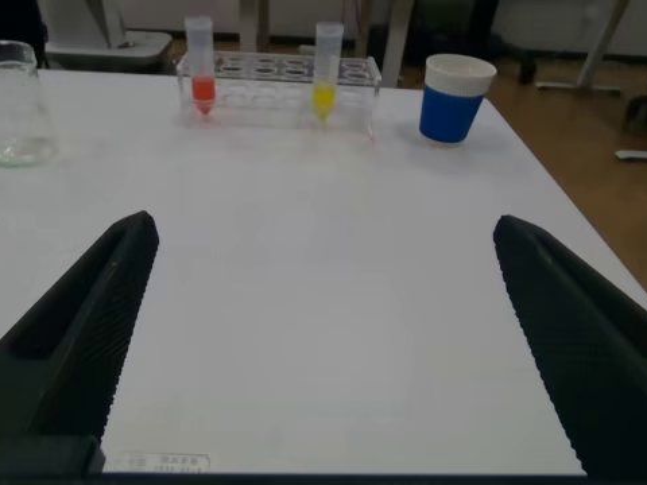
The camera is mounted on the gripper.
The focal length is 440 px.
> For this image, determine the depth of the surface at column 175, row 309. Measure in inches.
about 12.5 inches
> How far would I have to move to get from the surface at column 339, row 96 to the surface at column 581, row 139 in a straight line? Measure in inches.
about 88.1 inches
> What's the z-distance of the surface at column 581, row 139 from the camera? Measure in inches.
about 92.3 inches
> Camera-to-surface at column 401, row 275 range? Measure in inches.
about 14.5 inches
